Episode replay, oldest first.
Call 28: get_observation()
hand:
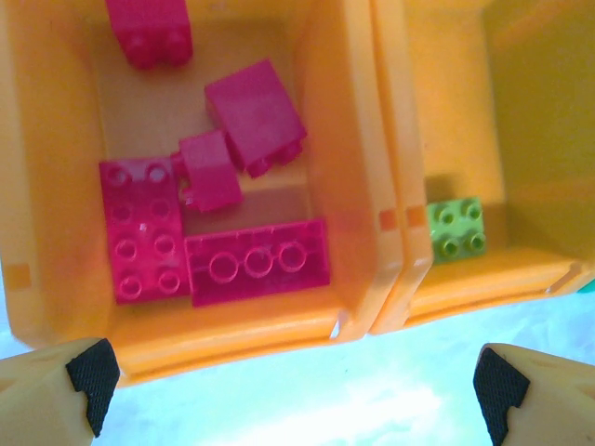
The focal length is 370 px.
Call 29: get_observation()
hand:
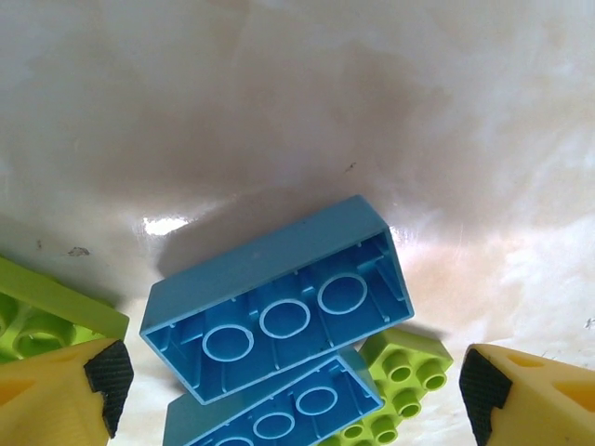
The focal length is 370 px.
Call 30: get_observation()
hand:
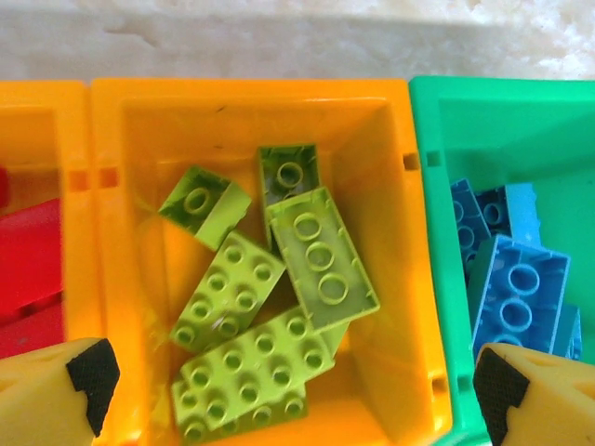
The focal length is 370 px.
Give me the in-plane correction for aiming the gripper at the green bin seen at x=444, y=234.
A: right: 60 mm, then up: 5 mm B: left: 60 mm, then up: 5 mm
A
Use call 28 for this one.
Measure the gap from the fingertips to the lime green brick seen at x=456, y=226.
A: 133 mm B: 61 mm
A
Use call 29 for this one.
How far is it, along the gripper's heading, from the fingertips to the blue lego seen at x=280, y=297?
5 mm
